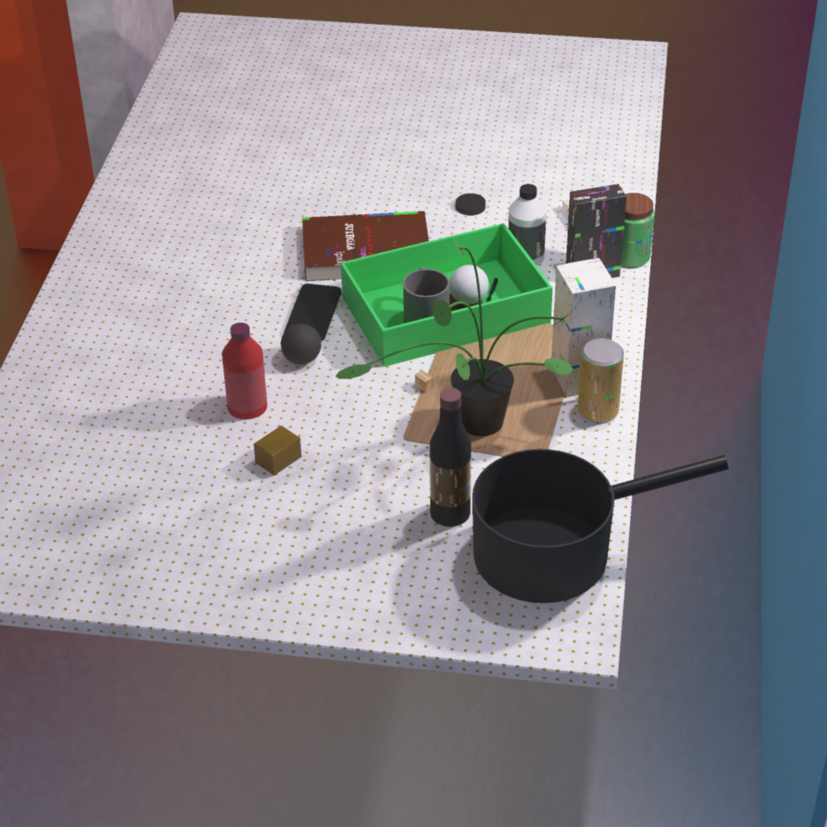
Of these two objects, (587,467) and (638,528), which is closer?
(587,467)

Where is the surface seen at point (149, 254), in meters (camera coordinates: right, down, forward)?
(-0.467, -0.282, 3.132)

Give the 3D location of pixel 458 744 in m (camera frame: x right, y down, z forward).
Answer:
(0.086, 0.634, 3.390)

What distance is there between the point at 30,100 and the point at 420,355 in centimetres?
182.7

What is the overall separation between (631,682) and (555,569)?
1.125 metres

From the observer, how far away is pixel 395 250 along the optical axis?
300.3 cm

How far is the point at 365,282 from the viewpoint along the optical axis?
3020mm

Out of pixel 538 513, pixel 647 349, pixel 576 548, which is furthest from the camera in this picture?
pixel 647 349

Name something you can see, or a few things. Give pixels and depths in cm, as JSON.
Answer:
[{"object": "phone", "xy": [315, 307], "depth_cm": 299.7}]

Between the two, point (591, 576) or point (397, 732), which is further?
point (397, 732)

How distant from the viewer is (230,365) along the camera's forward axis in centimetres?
272.9

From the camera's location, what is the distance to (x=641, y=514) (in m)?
3.854

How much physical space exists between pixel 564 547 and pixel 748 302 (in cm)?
214.3

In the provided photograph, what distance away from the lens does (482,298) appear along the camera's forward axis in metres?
2.983

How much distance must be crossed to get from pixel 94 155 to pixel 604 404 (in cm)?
195.6

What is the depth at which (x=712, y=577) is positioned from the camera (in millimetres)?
3710

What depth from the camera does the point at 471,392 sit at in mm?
2700

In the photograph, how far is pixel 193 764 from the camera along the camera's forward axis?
3.362 meters
